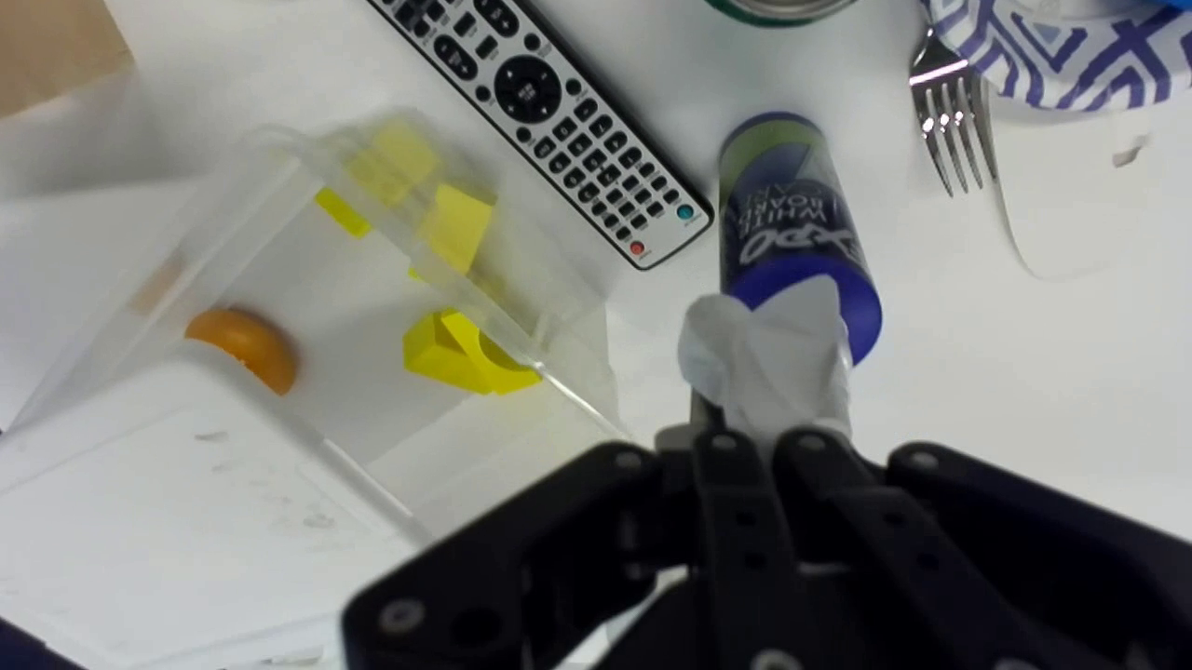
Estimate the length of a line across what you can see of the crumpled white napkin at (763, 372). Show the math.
True span ≈ 3.8 cm
Edge pixels: (689, 385), (850, 358)
Apparent span = sqrt((850 - 689)^2 + (385 - 358)^2) = 163 px
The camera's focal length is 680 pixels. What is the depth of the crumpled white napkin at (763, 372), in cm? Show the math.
Depth = focal length * true span / apparent span = 680 * 3.8 / 163 = 15.9 cm
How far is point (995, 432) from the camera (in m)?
0.403
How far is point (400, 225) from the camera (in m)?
0.244
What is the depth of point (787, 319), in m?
0.163
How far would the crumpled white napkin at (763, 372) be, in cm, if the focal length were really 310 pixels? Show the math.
Depth = focal length * true span / apparent span = 310 * 3.8 / 163 = 7.2 cm
